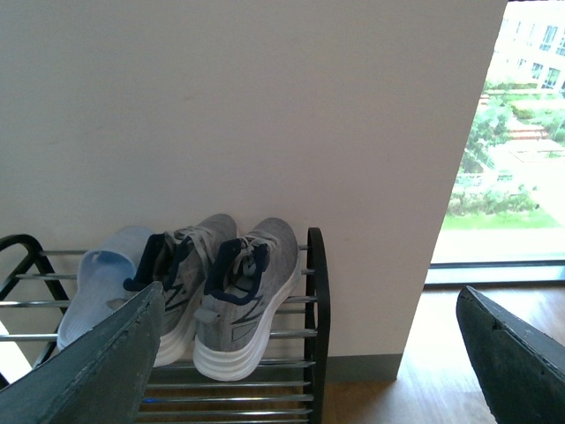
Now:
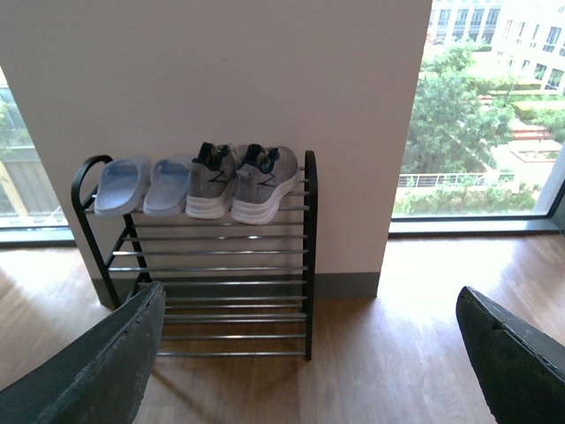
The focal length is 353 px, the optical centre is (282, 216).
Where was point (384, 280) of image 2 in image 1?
hidden
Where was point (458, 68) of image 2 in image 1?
hidden
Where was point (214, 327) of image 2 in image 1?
hidden
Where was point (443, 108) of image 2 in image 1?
hidden
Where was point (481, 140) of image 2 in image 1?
[479, 140]
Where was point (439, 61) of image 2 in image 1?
hidden
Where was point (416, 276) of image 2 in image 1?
hidden
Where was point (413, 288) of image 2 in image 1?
hidden
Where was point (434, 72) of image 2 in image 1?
hidden
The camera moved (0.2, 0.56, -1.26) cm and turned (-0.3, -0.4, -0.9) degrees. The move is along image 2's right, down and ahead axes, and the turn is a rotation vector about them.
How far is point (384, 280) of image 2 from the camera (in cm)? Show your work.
In image 1: hidden, so can't triangulate
Estimated depth ≈ 117.7 cm
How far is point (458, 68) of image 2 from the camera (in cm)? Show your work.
In image 1: hidden, so can't triangulate
Estimated depth ≈ 108.6 cm
